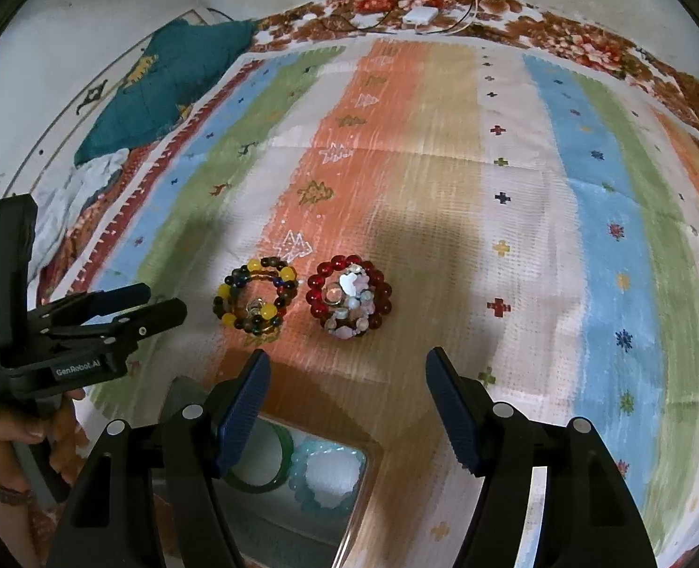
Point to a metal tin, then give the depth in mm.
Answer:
[353, 516], 111 mm

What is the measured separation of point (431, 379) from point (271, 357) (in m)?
0.156

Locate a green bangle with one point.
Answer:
(286, 451)

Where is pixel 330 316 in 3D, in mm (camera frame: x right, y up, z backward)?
(-15, -26, -231)

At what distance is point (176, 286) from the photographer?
0.919 feet

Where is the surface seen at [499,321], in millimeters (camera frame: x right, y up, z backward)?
(114, -29, -199)

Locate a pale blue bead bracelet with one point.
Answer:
(325, 480)

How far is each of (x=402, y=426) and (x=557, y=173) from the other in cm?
30.1

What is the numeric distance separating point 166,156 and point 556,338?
644 millimetres

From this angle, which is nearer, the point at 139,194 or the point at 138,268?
the point at 138,268

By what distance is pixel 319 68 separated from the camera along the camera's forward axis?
0.448 metres

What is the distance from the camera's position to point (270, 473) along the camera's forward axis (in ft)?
0.598

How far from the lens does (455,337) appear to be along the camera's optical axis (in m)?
0.202

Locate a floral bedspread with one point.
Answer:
(588, 28)

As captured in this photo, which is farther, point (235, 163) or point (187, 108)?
point (187, 108)

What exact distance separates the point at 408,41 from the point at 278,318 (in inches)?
23.92

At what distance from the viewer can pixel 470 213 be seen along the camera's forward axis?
24.7 cm

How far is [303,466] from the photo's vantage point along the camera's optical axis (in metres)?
0.181

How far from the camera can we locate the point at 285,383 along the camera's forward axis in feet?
0.711

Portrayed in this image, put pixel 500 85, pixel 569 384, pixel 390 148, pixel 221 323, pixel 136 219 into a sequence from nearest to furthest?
1. pixel 569 384
2. pixel 221 323
3. pixel 390 148
4. pixel 500 85
5. pixel 136 219

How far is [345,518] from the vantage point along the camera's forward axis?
158 millimetres
